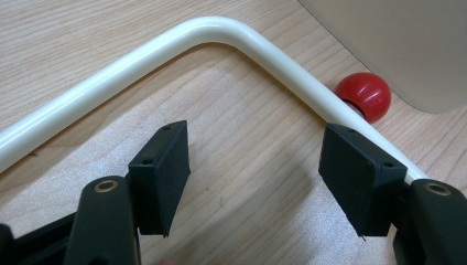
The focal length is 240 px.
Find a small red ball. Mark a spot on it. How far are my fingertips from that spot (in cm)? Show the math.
Where the fingertips would meet: pixel (253, 148), depth ≈ 11.4 cm
Small red ball: pixel (365, 96), depth ≈ 10.6 cm
Ahead = object depth - fingertip depth = 10.6 - 11.4 = -0.8 cm
Right of the fingertips ≈ 4.9 cm
Down from the fingertips ≈ -2.3 cm
Straight-line distance = sqrt(ahead^2 + right^2 + down^2) = sqrt((-0.8)^2 + 4.9^2 + (-2.3)^2) = 5.5 cm
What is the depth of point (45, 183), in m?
0.098
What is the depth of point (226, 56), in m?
0.129
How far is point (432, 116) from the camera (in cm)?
13.0
